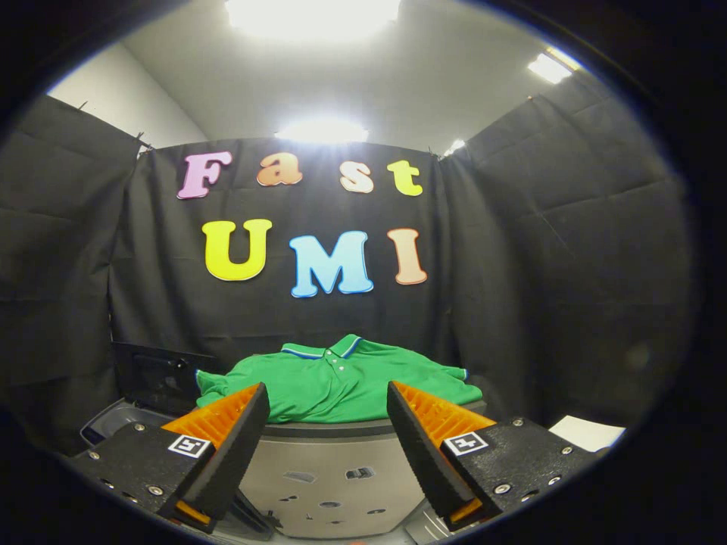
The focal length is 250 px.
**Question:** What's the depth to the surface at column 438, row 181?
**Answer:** Estimated at 129.0 centimetres.

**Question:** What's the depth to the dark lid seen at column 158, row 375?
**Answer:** Estimated at 42.3 centimetres.

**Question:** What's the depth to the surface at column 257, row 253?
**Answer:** Estimated at 103.8 centimetres.

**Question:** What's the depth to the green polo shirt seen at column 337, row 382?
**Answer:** Estimated at 34.3 centimetres.

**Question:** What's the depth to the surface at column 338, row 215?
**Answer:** Estimated at 115.0 centimetres.

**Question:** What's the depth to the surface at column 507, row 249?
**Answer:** Estimated at 93.1 centimetres.

